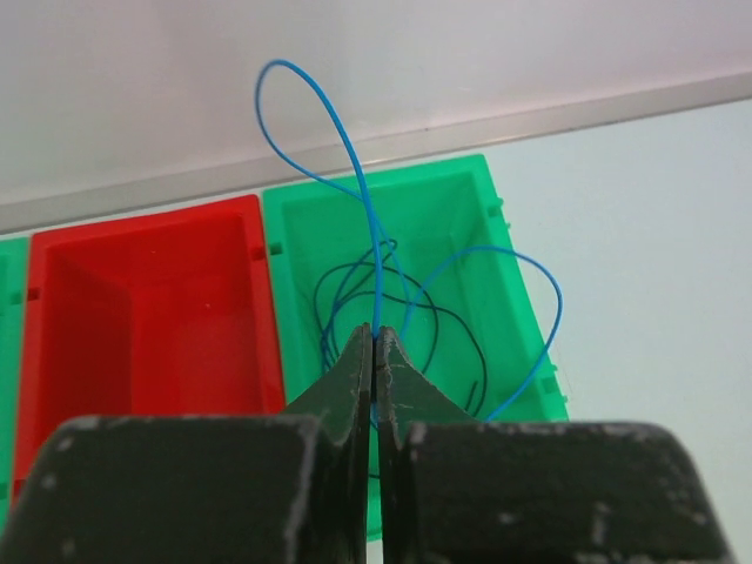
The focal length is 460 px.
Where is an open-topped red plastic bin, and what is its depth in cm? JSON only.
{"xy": [149, 311], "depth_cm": 30.1}
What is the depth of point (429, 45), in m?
0.282
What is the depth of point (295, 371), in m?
0.210
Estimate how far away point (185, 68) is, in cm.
26.5
